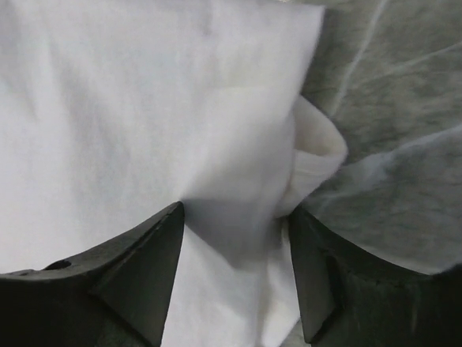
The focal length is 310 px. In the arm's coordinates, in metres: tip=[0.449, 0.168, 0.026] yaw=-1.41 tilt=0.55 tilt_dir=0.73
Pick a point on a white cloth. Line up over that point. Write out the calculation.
White cloth: pixel (140, 98)
Spot straight below the gripper: (235, 210)
Offset right in the picture ~ -0.036 m
Offset up in the picture ~ 0.054 m
Picture right, in the arm's axes = (cos(yaw), sin(yaw)) = (cos(-1.41), sin(-1.41)) = (0.160, -0.987)
Picture up, in the arm's axes = (-sin(yaw), cos(yaw)) = (0.987, 0.160)
Move = offset right * picture right + offset up * picture up = -0.036 * (0.160, -0.987) + 0.054 * (0.987, 0.160) = (0.048, 0.044) m
Goal = tip + move = (0.449, 0.168) + (0.048, 0.044) = (0.497, 0.212) m
Distance to move = sqrt(0.048**2 + 0.044**2) = 0.065 m
Lined up before the move (within 0.02 m)? 0.065 >= 0.02, so no
